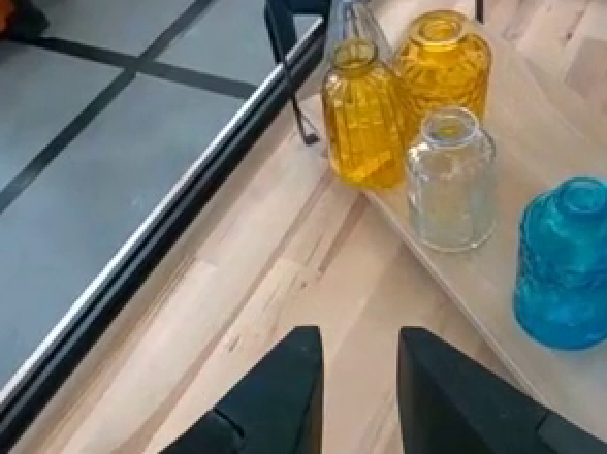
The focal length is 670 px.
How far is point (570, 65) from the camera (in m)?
0.643
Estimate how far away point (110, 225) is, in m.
1.831
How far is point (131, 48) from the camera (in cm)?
237.4
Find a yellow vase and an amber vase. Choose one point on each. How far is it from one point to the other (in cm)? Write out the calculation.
Yellow vase: at (364, 93), depth ≈ 47.1 cm
Amber vase: at (440, 62), depth ≈ 47.8 cm
Offset in the image plane ≈ 6.0 cm
Depth offset = 47.8 - 47.1 = 0.7 cm
Total distance = sqrt(offset in the image plane^2 + depth offset^2) = sqrt(6.0^2 + 0.7^2) = 6.0 cm
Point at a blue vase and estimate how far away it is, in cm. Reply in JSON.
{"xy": [579, 225], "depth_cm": 34.9}
